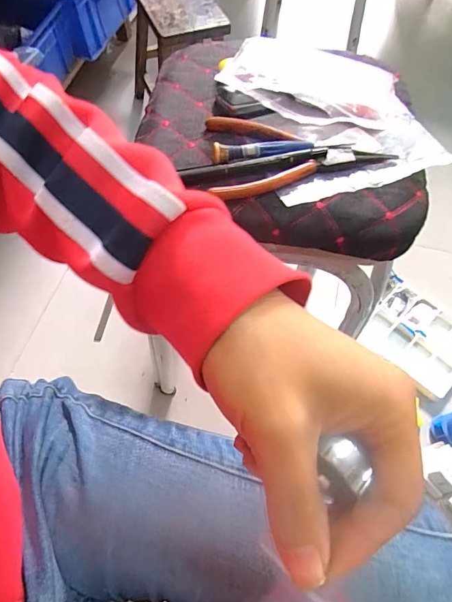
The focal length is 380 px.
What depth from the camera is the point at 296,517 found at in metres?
0.12

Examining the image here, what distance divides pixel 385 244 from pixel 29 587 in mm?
378

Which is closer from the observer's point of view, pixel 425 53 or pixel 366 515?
pixel 366 515

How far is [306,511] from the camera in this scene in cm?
12.2

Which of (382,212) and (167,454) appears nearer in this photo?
(167,454)

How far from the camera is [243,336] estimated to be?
0.13 metres

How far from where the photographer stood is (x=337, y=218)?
0.32m

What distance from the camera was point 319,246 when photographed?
332 mm

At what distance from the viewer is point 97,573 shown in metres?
0.28

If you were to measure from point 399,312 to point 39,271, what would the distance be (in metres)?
0.74

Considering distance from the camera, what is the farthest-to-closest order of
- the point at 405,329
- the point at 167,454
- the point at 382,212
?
the point at 405,329
the point at 382,212
the point at 167,454

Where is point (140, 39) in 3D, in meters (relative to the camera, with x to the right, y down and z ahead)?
(-0.224, -0.678, 1.009)

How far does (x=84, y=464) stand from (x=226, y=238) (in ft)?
0.76

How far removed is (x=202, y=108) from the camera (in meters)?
0.39

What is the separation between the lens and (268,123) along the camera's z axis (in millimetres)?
357

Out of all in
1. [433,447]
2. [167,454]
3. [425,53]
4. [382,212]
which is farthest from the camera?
[425,53]

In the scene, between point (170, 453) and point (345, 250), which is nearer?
point (170, 453)

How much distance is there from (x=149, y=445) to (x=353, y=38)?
6.438 ft

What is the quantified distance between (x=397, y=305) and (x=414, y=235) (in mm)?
489

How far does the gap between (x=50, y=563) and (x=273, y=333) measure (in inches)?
10.38

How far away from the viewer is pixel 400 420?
0.410ft

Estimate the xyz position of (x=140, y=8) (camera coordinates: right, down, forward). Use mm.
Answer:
(-196, -669, 892)

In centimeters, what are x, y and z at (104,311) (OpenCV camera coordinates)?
(-24.4, 2.2, 76.1)
